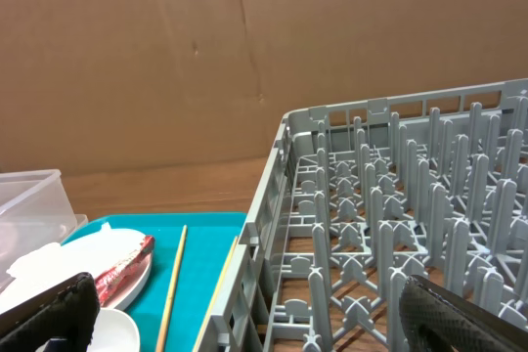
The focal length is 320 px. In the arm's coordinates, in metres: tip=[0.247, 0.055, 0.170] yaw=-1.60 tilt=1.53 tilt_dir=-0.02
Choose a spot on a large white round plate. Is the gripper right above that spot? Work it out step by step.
Large white round plate: at (90, 254)
Spot straight below the gripper: below the picture
Gap right in the picture ≈ -0.259 m
Gap up in the picture ≈ 0.267 m
Picture right, in the arm's axes = (cos(yaw), sin(yaw)) = (cos(-1.60), sin(-1.60)) = (-0.029, -1.000)
Picture up, in the arm's axes = (-sin(yaw), cos(yaw)) = (1.000, -0.029)
Move = gap right × picture right + gap up × picture up = -0.259 × (-0.029, -1.000) + 0.267 × (1.000, -0.029) = (0.275, 0.251) m
Goal = tip + move = (0.247, 0.055) + (0.275, 0.251) = (0.522, 0.306) m
Length of the move = √(0.275² + 0.251²) = 0.372 m
Lined up (within 0.02 m)? 0.372 ≥ 0.02, so no
